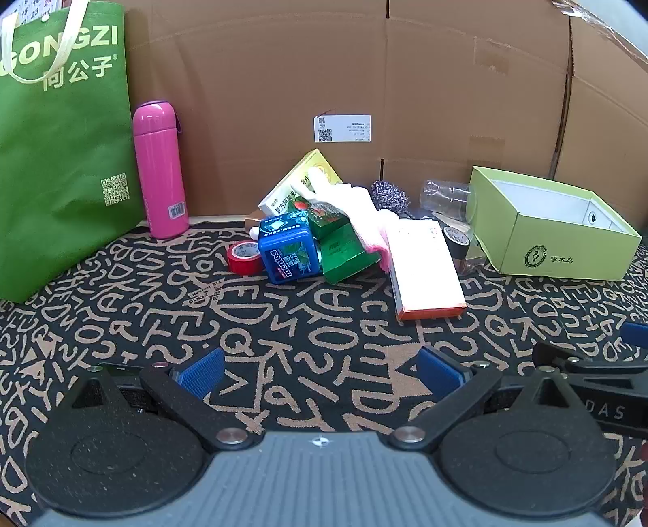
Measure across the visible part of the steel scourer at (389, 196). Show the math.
Actual size: about 5.6 cm
Opposite edges: (370, 192), (410, 201)
Size in pixels = sqrt((410 - 370)^2 + (201 - 192)^2) = 41 px
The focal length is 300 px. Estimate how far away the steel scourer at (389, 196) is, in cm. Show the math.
Distance from the camera = focal length * actual size / size in pixels = 300 * 5.6 / 41 = 41.0 cm
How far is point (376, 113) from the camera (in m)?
0.372
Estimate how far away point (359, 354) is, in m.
0.237
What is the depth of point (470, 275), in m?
0.331
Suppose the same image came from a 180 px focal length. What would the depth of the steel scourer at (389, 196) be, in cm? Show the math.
Distance from the camera = focal length * actual size / size in pixels = 180 * 5.6 / 41 = 24.6 cm
